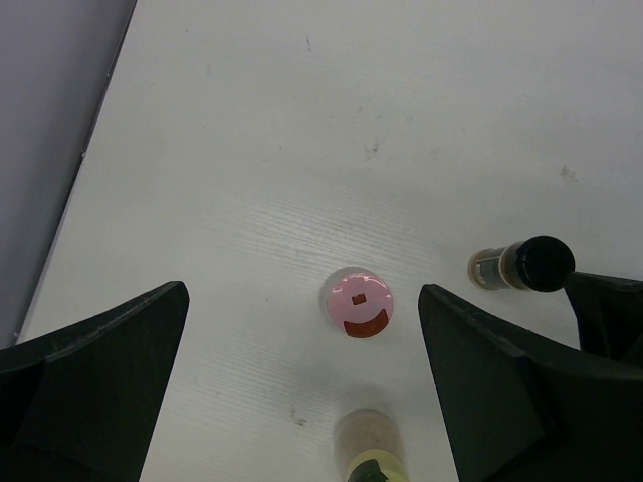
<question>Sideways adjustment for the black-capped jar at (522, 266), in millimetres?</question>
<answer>Right 150 millimetres</answer>
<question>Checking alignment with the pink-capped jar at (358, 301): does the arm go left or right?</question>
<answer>Right</answer>
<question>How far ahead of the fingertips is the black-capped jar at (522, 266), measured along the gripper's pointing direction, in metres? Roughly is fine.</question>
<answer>0.08 metres</answer>
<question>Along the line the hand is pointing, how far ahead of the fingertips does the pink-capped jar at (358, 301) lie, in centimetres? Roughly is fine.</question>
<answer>6 centimetres</answer>
